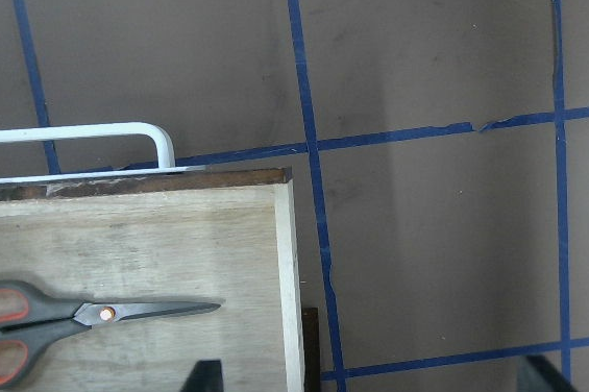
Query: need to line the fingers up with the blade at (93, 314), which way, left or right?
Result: Left
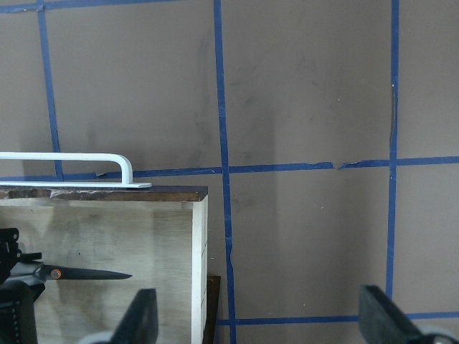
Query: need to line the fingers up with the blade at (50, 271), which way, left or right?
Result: Left
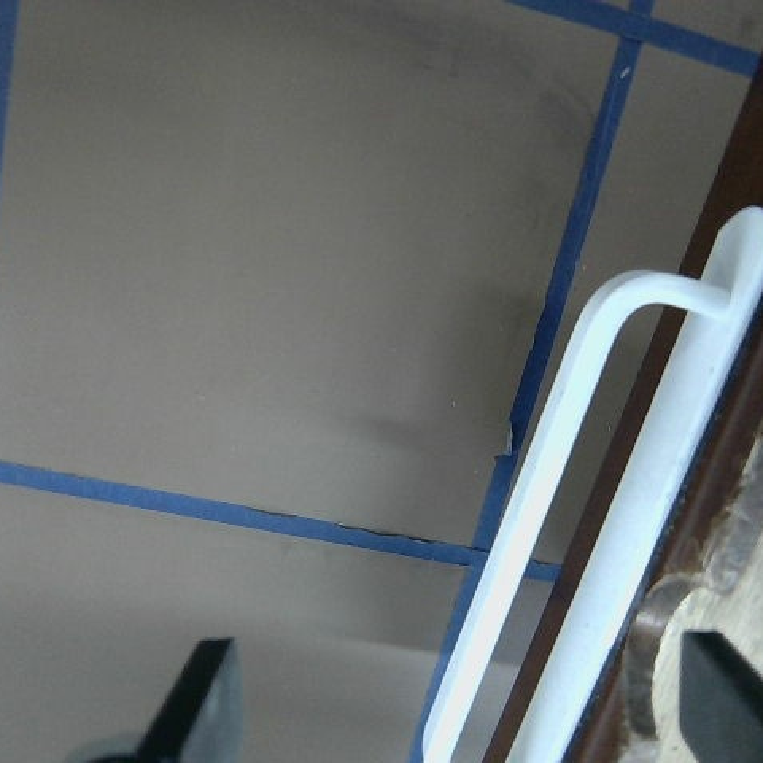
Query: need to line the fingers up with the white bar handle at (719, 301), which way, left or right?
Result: Right
